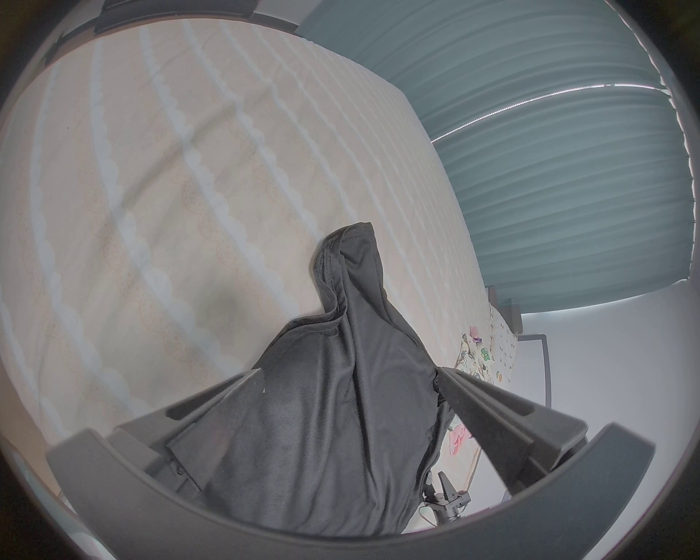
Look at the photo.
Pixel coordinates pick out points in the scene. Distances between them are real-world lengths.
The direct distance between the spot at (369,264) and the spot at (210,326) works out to 18.7 centimeters.
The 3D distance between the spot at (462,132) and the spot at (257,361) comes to 158.0 centimeters.
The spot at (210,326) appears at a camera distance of 12.5 centimeters.
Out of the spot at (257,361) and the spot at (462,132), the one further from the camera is the spot at (462,132).
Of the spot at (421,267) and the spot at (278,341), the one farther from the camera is the spot at (421,267).
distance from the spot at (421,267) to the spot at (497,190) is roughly 126.9 centimeters
